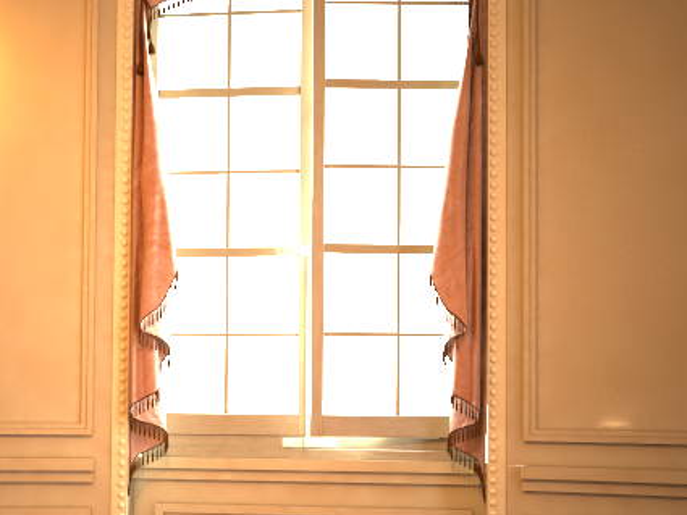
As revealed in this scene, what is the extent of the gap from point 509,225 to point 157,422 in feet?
4.80

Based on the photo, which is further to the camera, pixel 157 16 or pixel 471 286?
pixel 157 16

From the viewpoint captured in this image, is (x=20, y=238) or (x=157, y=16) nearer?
(x=20, y=238)

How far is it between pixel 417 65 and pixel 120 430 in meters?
1.76

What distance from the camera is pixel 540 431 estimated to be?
198 inches

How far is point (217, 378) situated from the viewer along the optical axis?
18.0ft

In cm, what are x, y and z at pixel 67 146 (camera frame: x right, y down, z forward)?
(-103, -41, 528)

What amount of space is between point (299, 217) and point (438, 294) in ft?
2.26

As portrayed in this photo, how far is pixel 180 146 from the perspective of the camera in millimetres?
5580

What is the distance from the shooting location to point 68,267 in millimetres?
5242

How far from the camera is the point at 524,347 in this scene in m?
5.07

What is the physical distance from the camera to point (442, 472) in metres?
5.32

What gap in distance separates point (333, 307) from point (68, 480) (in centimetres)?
117

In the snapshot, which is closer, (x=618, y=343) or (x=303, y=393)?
(x=618, y=343)

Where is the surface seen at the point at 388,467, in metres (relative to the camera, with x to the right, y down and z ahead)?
(0.17, 0.78, 5.34)

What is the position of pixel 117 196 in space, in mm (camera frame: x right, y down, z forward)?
(-841, -228, 5292)

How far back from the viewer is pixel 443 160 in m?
5.46

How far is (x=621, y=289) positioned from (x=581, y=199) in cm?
35

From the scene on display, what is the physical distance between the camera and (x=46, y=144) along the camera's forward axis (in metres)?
5.27

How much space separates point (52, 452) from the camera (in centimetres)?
516

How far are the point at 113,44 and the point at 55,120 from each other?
0.36m
